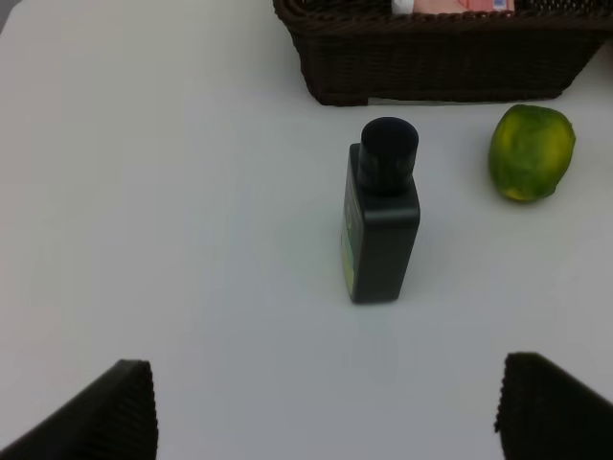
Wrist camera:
estimated depth of the spot at <254, 413> - 36.6 cm
the spot at <15, 103> rearward offset from the spot at <247, 223> - 7.5 cm
farthest of the spot at <225, 405> and the spot at <211, 162> - the spot at <211, 162>
the spot at <104, 88> z distance from camera - 54.4 cm
depth reading for the spot at <435, 306> - 41.3 cm
